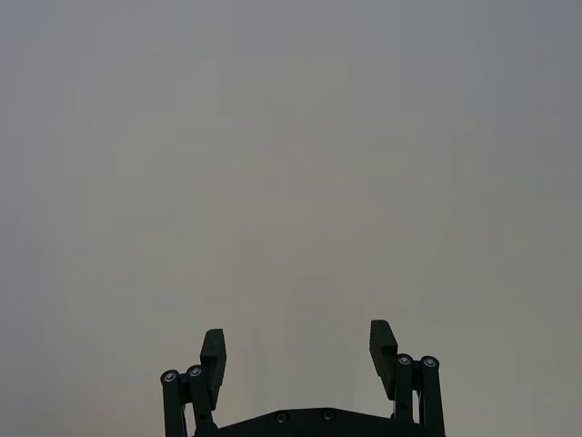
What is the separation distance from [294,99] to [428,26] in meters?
0.120

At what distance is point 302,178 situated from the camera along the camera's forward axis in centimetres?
30.7

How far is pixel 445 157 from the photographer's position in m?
0.302

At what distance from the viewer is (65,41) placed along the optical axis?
0.931 ft

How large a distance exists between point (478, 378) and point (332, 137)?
275 mm

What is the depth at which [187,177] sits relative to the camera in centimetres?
30.7

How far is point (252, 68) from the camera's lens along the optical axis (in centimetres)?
28.8

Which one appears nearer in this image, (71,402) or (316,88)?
(316,88)

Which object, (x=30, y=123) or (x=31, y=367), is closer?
(x=30, y=123)

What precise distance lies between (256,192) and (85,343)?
222mm

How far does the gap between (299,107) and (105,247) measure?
0.210m

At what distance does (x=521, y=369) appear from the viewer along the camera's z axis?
34.7 centimetres

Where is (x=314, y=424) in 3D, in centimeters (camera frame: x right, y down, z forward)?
(0.8, 6.2, 10.7)

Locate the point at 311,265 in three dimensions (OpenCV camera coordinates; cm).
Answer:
(2.0, 4.2, 32.3)

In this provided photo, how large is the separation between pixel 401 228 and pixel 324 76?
14.5cm

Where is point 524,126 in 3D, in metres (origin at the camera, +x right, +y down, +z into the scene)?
(0.197, -0.078, 0.297)

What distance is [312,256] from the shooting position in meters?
0.322

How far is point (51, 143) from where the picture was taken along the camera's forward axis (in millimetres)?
301

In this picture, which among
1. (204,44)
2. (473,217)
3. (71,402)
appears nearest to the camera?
(204,44)

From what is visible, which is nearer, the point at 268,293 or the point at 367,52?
the point at 367,52

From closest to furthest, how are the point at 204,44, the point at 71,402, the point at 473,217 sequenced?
the point at 204,44, the point at 473,217, the point at 71,402

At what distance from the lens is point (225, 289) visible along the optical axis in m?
0.328

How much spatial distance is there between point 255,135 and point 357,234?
0.123 meters
